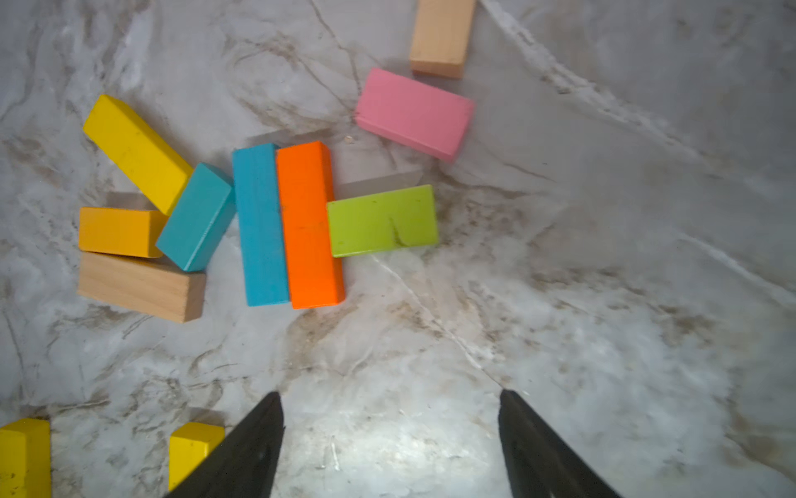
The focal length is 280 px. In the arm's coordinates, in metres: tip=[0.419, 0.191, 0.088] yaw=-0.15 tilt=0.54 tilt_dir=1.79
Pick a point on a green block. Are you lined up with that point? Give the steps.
Green block: at (382, 220)
Going straight down, the gripper lands at: (419, 346)
Error right in the image ≈ -0.018 m
Error up in the image ≈ 0.067 m
Image right, in the arm's axes = (cos(yaw), sin(yaw)) = (cos(-0.15), sin(-0.15)) = (0.989, -0.149)
Image up, in the arm's axes = (-sin(yaw), cos(yaw)) = (0.149, 0.989)
Move = error right · image right + error up · image up = -0.018 · (0.989, -0.149) + 0.067 · (0.149, 0.989) = (-0.008, 0.069) m
New position = tip + move = (0.419, 0.191) + (-0.008, 0.069) = (0.411, 0.260) m
Distance to move = √((-0.008)² + 0.069²) = 0.069 m
Lined up (within 0.02 m)? 0.069 ≥ 0.02, so no
